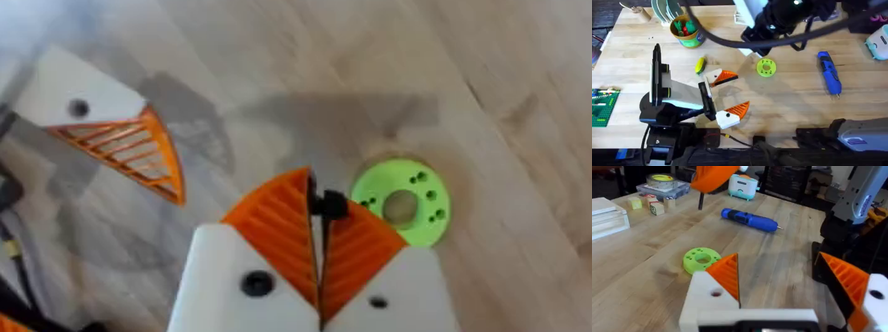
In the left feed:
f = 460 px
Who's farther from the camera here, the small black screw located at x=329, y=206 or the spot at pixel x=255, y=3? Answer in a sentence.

Between the spot at pixel x=255, y=3 and the small black screw located at x=329, y=206, the one that lies farther from the camera is the spot at pixel x=255, y=3.

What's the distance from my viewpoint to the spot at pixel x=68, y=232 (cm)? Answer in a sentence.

The distance from the camera to the spot at pixel x=68, y=232 is 41.4 cm.

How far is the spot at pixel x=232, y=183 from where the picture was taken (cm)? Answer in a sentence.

The spot at pixel x=232, y=183 lies at roughly 41.1 cm from the camera.

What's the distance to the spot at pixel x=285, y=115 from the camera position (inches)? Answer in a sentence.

In this image, the depth of the spot at pixel x=285, y=115 is roughly 15.9 in.

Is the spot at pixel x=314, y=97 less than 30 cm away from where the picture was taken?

no

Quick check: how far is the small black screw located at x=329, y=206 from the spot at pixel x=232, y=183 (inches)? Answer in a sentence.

The distance separating the small black screw located at x=329, y=206 and the spot at pixel x=232, y=183 is roughly 9.6 in.

